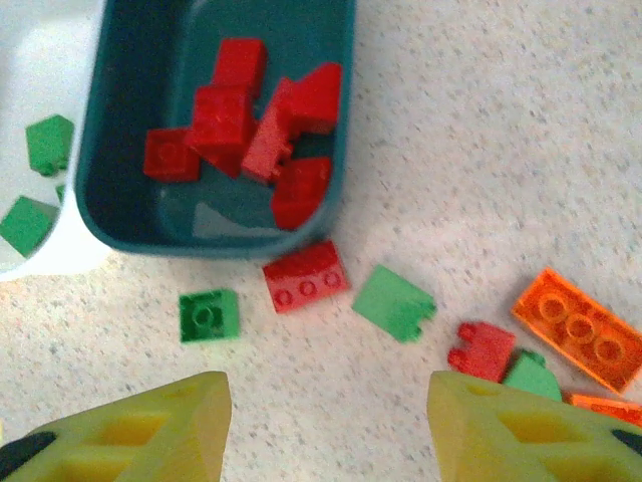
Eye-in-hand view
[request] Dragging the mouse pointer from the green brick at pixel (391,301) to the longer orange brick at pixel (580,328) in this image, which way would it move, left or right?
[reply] right
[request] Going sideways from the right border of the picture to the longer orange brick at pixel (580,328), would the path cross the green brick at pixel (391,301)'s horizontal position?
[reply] no
